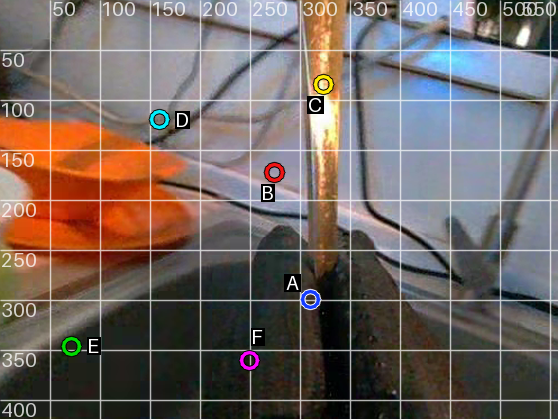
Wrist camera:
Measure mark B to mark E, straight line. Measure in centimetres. 31.6 cm
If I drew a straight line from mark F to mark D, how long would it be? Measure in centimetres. 53.0 cm
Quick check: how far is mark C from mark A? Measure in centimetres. 4.2 cm
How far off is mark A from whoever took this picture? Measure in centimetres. 7.1 cm
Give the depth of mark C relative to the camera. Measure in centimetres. 8.7 cm
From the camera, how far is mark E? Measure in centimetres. 26.0 cm
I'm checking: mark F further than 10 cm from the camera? no
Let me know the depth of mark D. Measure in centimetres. 55.5 cm
